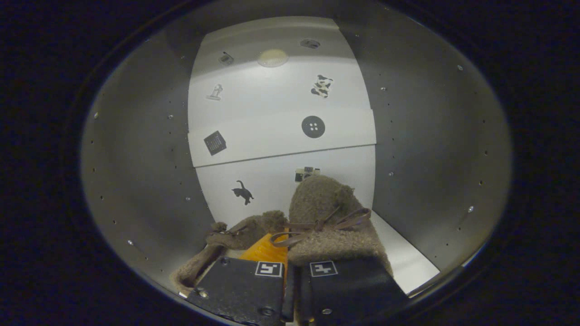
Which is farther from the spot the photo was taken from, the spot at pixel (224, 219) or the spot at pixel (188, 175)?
the spot at pixel (224, 219)

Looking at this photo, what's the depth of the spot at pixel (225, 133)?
216 mm

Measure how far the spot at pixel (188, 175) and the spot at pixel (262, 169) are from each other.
130 mm

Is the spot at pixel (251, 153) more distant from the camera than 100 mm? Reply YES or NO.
YES

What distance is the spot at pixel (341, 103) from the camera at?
223 mm

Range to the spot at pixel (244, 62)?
191 mm

